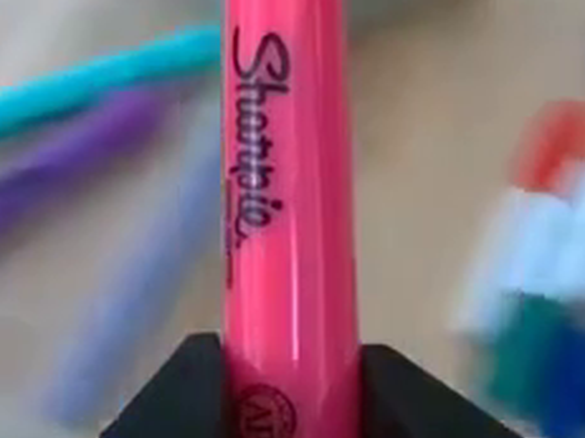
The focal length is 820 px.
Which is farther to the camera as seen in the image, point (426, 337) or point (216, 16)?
point (216, 16)

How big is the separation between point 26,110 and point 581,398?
0.215m

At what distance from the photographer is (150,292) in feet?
0.882

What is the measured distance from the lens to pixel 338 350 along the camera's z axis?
95 mm

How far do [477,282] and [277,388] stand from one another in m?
0.187

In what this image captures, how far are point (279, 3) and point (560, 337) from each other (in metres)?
0.171

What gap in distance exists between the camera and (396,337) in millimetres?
265

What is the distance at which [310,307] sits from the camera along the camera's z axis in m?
0.095

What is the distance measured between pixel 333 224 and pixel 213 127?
8.00 inches

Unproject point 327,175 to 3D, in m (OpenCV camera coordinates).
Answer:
(0.004, -0.005, 0.101)

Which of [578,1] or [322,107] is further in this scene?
[578,1]

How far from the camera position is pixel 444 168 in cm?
28.8

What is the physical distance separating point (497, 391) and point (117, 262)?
0.134 meters

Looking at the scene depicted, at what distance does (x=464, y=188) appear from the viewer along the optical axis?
284 millimetres

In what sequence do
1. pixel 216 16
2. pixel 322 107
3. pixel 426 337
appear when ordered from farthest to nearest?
pixel 216 16 > pixel 426 337 > pixel 322 107

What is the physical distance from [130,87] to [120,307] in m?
0.088

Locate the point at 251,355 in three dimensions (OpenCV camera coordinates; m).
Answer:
(-0.005, 0.016, 0.094)

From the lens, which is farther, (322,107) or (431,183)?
(431,183)

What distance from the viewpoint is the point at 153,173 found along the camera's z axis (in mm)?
300

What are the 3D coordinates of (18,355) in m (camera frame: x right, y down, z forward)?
(-0.096, 0.048, 0.279)

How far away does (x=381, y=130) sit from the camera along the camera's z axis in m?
0.299

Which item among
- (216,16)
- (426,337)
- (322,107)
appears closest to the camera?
(322,107)

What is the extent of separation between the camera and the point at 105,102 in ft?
0.996
